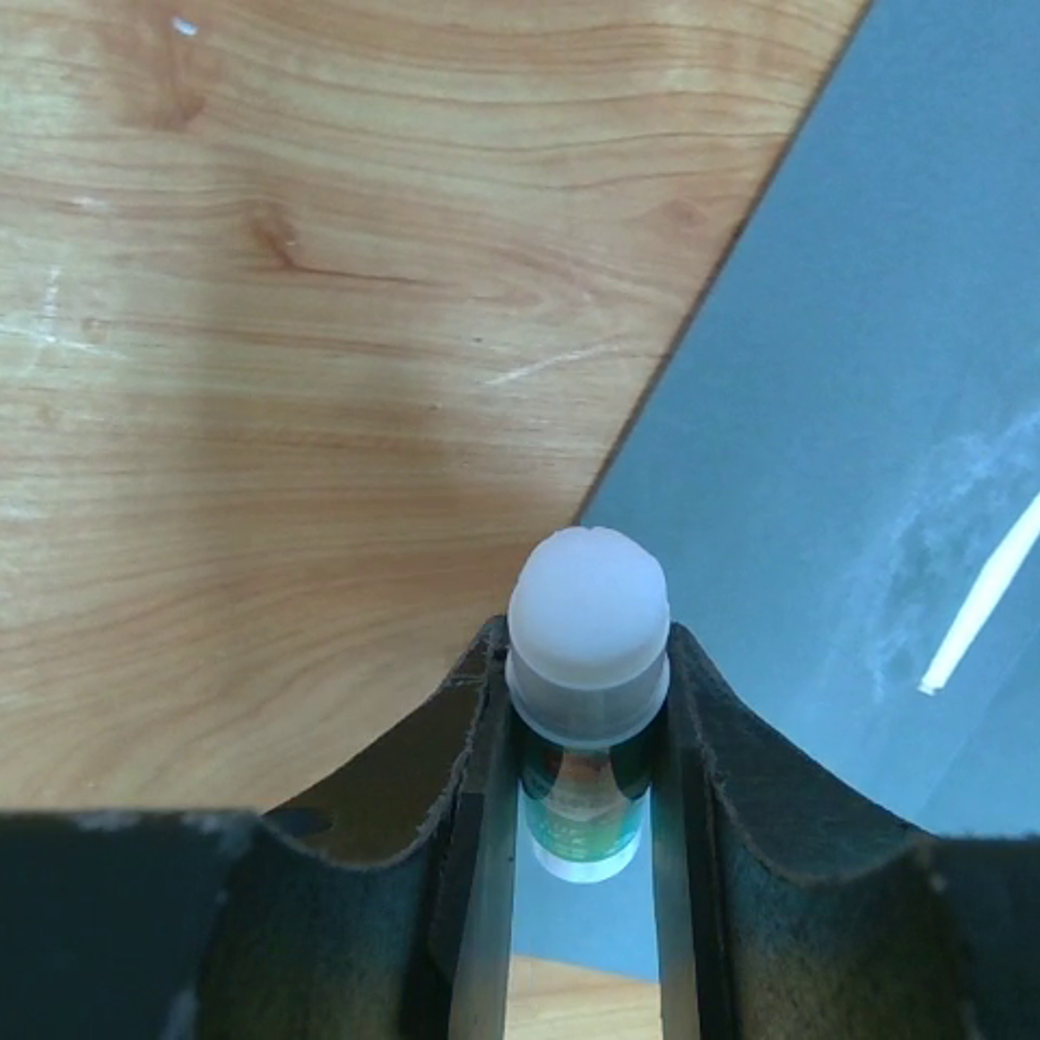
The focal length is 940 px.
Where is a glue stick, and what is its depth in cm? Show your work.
Position in the image: (590, 601)
Endpoints: (516, 706), (659, 706)
Apparent span = 659 − 516 = 143 px
Actual span ≈ 1.6 cm
Distance = focal length × actual span / apparent span = 940 × 1.6 / 143 = 10.5 cm
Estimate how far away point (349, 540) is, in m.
0.143
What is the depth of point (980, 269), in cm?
16.5
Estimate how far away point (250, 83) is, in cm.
11.9
